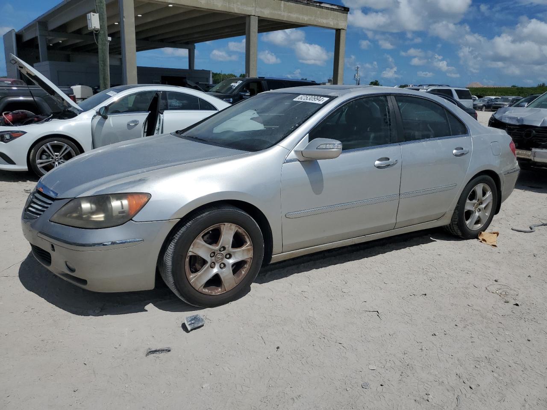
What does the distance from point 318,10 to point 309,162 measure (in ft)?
70.1

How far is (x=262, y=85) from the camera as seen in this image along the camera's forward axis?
50.1ft

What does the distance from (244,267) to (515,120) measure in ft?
22.1

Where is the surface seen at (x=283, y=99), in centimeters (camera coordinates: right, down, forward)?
(9, -95, 429)

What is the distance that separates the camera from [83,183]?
10.5 feet

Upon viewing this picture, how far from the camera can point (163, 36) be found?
109ft

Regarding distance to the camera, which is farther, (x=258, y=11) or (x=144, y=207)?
(x=258, y=11)

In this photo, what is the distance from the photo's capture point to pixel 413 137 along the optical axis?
4.30 metres

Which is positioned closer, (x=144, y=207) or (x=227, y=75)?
(x=144, y=207)

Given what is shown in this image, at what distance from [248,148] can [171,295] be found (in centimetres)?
127

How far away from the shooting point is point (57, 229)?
9.97 ft

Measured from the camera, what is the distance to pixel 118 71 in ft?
105

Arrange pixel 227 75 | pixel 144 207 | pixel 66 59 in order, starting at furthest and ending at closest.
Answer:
pixel 227 75 > pixel 66 59 > pixel 144 207

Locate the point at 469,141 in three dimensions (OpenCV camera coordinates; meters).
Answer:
(1.95, -0.63, 4.69)

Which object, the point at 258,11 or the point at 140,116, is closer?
the point at 140,116

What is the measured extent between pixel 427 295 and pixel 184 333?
75.2 inches

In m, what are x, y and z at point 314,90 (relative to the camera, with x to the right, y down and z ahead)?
(0.38, -1.04, 4.32)

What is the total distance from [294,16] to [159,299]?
68.2 feet

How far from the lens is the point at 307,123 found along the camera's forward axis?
371cm

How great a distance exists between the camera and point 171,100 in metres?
7.82

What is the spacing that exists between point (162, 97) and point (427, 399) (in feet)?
21.5

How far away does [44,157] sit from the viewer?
7293mm

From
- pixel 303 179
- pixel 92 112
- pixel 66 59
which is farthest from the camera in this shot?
pixel 66 59
